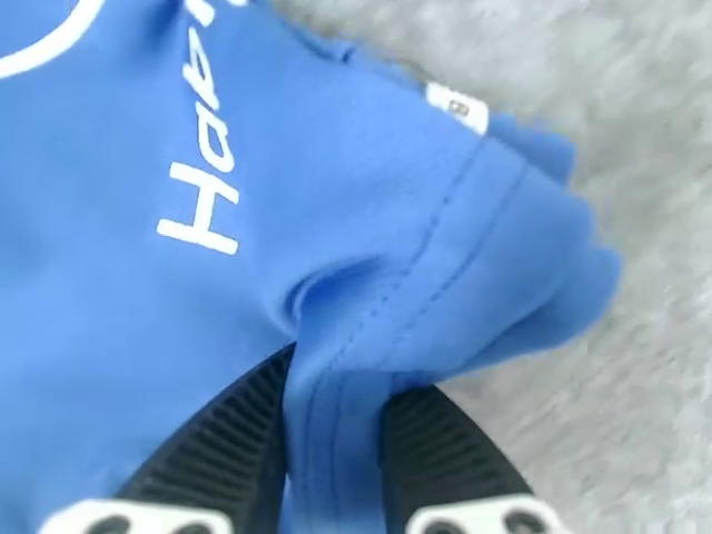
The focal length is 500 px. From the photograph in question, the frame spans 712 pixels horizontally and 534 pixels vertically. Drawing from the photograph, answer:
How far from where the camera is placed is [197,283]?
0.132 metres

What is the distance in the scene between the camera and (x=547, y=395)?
175mm

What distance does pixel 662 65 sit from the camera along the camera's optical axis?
140 mm

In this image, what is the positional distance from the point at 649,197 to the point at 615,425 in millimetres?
86

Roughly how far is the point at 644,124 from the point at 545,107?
0.032m

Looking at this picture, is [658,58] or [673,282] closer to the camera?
[658,58]

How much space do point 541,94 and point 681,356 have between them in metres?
0.110

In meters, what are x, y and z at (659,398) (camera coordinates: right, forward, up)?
(0.107, 0.185, -0.048)

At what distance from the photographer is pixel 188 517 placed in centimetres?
7.3

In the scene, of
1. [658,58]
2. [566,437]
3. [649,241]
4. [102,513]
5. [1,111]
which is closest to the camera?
[102,513]

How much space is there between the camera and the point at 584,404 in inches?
7.05

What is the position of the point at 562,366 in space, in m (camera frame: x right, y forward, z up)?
(0.067, 0.172, -0.034)

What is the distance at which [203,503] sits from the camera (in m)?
0.079

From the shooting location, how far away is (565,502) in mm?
195

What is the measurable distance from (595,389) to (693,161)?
8.1 cm

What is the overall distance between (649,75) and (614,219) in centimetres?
4.2

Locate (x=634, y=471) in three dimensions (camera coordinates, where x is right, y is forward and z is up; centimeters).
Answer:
(10.4, 19.6, -7.9)

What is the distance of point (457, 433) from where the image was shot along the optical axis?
9.6 cm

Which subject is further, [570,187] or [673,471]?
[673,471]

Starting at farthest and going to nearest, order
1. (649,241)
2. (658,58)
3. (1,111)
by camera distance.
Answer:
(649,241) > (658,58) > (1,111)

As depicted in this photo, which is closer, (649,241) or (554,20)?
(554,20)

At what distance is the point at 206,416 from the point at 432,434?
4.3cm

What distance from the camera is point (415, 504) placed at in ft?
0.265
